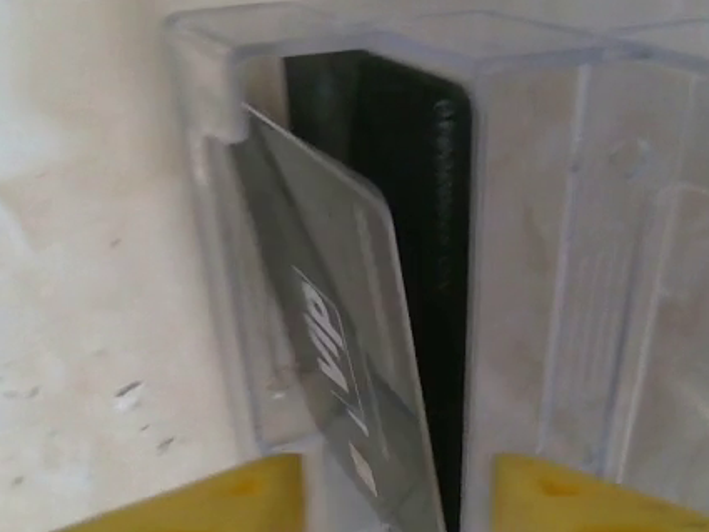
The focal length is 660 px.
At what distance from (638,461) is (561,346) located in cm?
7.1

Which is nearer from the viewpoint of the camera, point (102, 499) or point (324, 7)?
point (324, 7)

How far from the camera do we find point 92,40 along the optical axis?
0.347 feet

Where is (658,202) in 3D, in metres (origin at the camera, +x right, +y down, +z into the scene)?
(0.079, -0.016, 0.165)

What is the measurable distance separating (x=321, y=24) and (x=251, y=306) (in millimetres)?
57

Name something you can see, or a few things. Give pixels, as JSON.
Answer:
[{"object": "clear plastic box", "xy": [696, 247]}, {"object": "black card", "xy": [437, 247]}, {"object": "grey credit card", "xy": [346, 331]}]

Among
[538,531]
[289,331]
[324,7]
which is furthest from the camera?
[289,331]

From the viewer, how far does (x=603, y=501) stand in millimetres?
74

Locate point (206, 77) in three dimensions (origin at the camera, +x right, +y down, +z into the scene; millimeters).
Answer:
(-25, -31, 110)

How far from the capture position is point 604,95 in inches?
5.65

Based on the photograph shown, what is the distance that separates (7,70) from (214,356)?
6.7cm

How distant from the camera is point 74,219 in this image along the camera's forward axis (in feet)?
0.388

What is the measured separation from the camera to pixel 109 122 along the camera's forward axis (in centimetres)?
11.3

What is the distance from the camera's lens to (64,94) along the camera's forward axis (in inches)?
4.26

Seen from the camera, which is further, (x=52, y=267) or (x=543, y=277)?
(x=543, y=277)

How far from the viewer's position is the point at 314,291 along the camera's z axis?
0.110m

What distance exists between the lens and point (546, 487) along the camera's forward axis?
79 mm

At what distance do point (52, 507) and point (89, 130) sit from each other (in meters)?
0.084
